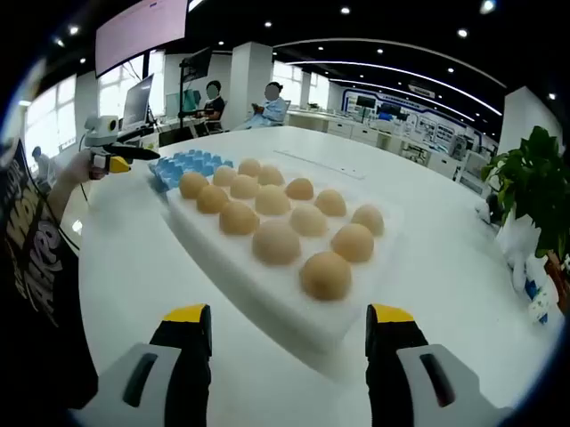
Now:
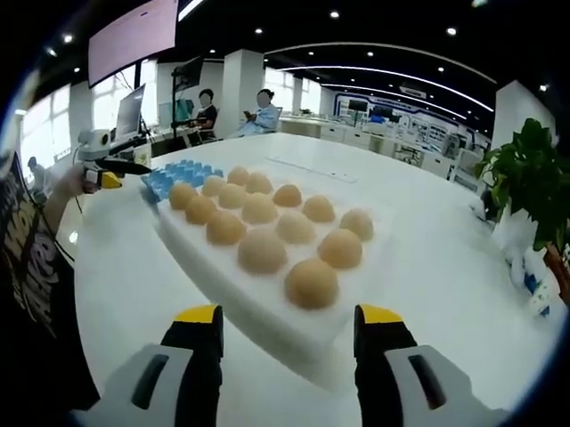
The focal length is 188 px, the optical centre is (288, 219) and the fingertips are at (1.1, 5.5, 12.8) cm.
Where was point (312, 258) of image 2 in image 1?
[326, 251]
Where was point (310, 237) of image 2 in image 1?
[323, 230]
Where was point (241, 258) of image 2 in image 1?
[255, 249]
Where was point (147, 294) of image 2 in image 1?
[155, 283]
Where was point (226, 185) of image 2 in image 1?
[238, 176]
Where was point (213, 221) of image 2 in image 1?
[226, 211]
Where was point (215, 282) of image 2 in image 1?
[227, 272]
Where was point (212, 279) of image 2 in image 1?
[224, 269]
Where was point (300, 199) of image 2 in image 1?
[312, 193]
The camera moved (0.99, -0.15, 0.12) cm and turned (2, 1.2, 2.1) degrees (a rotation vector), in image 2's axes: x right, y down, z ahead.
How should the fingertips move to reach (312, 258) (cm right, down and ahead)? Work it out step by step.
Same point in image 1: (326, 251)
Lens distortion: small
With the camera's turn undone = (326, 251) rotated by (-2, -1.2, -2.1) degrees = (323, 256)
Parallax in x = 323 − 312 = 11 px
Pixels from centre = 323 − 288 = 35 px
Depth = (focal length × move right − pixels from centre × move ahead) / parallax = (188 × 0.99 − 35 × 0.12) / 11 = (186.12 − 4.2) / 11 = 181.92 / 11 = 16.5 cm
Right of the camera = (x − centre x) × depth / focal length = (312 − 288) × 16.5 / 188 = 2.1 cm
Down from the camera = (y − centre y) × depth / focal length = (258 − 219) × 16.5 / 188 = 3.4 cm
From the fingertips = (right, down, depth) − fingertips = (2.1, 3.4, 16.5) − (1.1, 5.5, 12.8) = (1.0, -2.1, 3.7) cm
Between the fingers? no
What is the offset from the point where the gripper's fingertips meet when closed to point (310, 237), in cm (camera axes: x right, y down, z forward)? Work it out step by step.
Same point in image 1: (323, 230)
Lens distortion: small
With the camera's turn undone = (323, 230) rotated by (-2, -1.2, -2.1) degrees = (320, 235)
Parallax in x = 320 − 310 = 10 px
Pixels from centre = 320 − 288 = 32 px
Depth = (focal length × move right − pixels from centre × move ahead) / parallax = (188 × 0.99 − 32 × 0.12) / 10 = (186.12 − 3.84) / 10 = 182.28 / 10 = 18.2 cm
Right of the camera = (x − centre x) × depth / focal length = (310 − 288) × 18.2 / 188 = 2.1 cm
Down from the camera = (y − centre y) × depth / focal length = (237 − 219) × 18.2 / 188 = 1.7 cm
From the fingertips = (right, down, depth) − fingertips = (2.1, 1.7, 18.2) − (1.1, 5.5, 12.8) = (1.0, -3.8, 5.4) cm
Between the fingers? no
